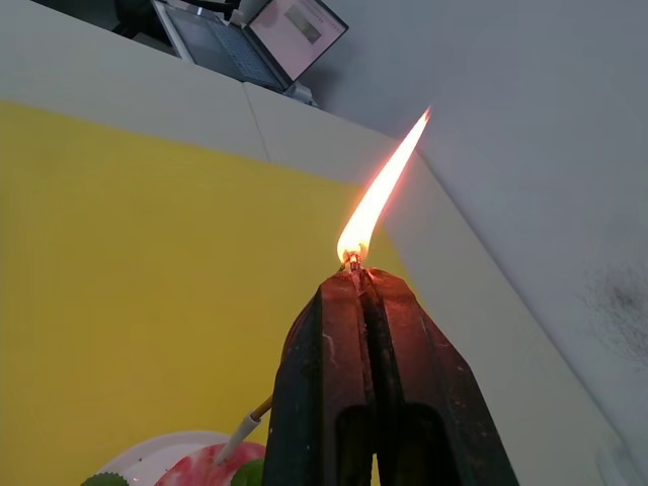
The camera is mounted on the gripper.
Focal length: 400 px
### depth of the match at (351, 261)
Approximately 10.2 centimeters.

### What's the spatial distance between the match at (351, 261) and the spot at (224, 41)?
Somewhere around 109.3 centimeters.

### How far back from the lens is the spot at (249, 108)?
The depth is 53.5 centimeters.

